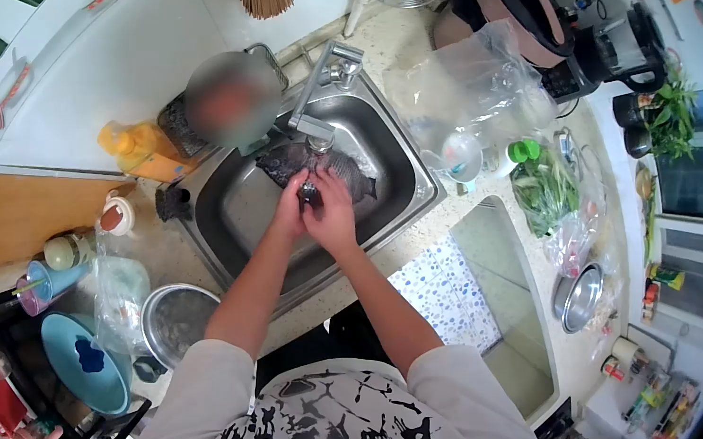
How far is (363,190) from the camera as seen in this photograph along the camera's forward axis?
2.078ft

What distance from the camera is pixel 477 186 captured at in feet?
2.302

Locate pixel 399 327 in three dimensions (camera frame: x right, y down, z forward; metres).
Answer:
(0.078, 0.167, 0.428)

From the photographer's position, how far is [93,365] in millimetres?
516

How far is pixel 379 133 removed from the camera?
0.806 m

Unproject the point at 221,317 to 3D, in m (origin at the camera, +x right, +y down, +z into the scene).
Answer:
(-0.188, 0.152, 0.390)

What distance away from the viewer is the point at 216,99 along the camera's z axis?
0.473 metres

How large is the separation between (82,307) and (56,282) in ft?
0.632

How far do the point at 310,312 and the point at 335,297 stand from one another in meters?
0.069

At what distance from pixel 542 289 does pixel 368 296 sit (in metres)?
0.679

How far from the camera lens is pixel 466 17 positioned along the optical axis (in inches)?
17.55

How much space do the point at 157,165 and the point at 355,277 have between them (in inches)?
15.93

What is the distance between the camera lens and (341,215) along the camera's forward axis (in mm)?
503

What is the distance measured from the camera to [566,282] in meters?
0.753

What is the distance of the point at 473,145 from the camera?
2.008ft

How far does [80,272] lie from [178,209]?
1.218 feet

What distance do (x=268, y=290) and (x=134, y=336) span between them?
0.444 meters

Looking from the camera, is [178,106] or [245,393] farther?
[178,106]

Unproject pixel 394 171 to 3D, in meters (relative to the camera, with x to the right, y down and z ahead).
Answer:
(0.130, -0.142, 0.870)
